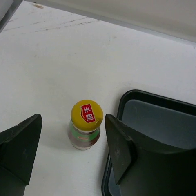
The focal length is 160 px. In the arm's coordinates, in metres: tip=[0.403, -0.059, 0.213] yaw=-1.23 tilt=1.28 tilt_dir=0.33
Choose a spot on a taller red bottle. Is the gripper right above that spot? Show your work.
Taller red bottle: at (86, 123)
Going straight down, the gripper lands at: (72, 121)
Gap right in the picture ≈ 0.013 m
Gap up in the picture ≈ -0.002 m
Picture right, in the arm's axes = (cos(yaw), sin(yaw)) = (cos(-1.23), sin(-1.23)) = (0.334, -0.942)
Picture up, in the arm's axes = (-sin(yaw), cos(yaw)) = (0.942, 0.334)
Move = gap right × picture right + gap up × picture up = 0.013 × (0.334, -0.942) + (-0.002) × (0.942, 0.334) = (0.002, -0.013) m
Target = tip + move = (0.403, -0.059) + (0.002, -0.013) = (0.405, -0.072) m
Distance to move = √(0.002² + (-0.013)²) = 0.013 m
Lined up (within 0.02 m)? 0.013 < 0.02, so yes
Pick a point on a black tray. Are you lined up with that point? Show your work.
Black tray: at (163, 116)
Going straight down, the gripper lands at: (72, 121)
Gap right in the picture ≈ 0.203 m
Gap up in the picture ≈ 0.062 m
Picture right, in the arm's axes = (cos(yaw), sin(yaw)) = (cos(-1.23), sin(-1.23)) = (0.334, -0.942)
Picture up, in the arm's axes = (-sin(yaw), cos(yaw)) = (0.942, 0.334)
Move = gap right × picture right + gap up × picture up = 0.203 × (0.334, -0.942) + 0.062 × (0.942, 0.334) = (0.126, -0.171) m
Target = tip + move = (0.403, -0.059) + (0.126, -0.171) = (0.529, -0.230) m
Distance to move = √(0.126² + (-0.171)²) = 0.212 m
Lined up (within 0.02 m)? 0.212 ≥ 0.02, so no
